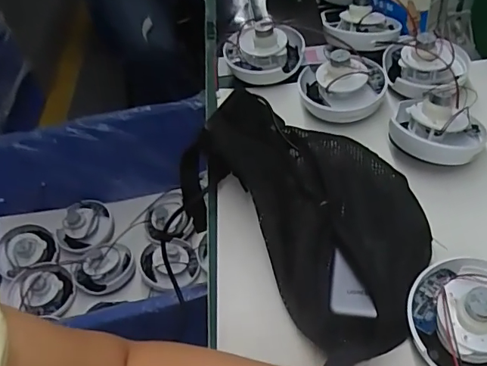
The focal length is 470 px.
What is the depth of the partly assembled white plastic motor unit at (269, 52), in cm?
63.1
